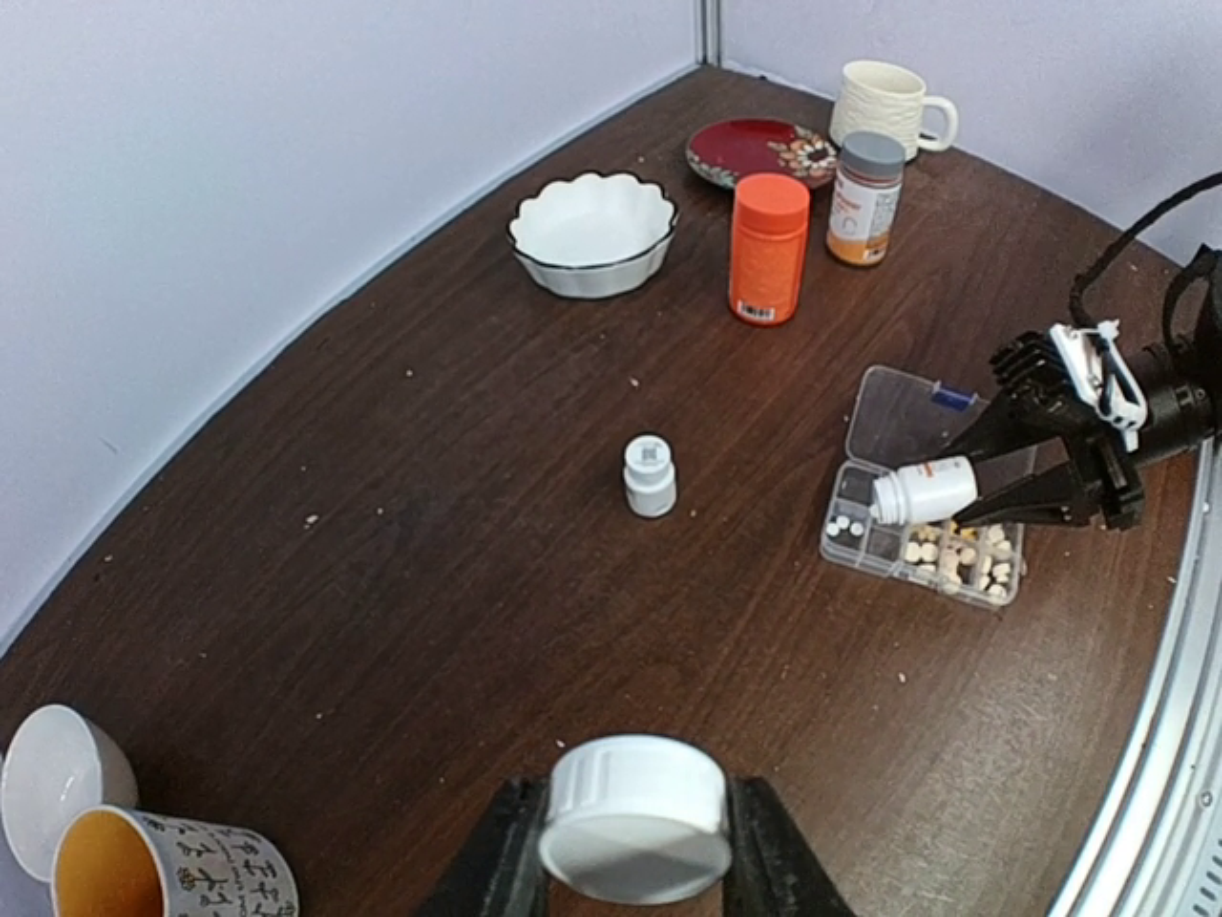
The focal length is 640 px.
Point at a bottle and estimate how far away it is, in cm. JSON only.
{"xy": [770, 234], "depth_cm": 40.3}
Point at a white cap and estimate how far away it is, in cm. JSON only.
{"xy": [634, 835], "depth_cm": 8.0}
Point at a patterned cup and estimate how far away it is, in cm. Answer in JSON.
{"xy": [125, 864], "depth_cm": 21.8}
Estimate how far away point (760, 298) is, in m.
0.454
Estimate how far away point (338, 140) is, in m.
0.475
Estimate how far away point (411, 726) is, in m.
0.340
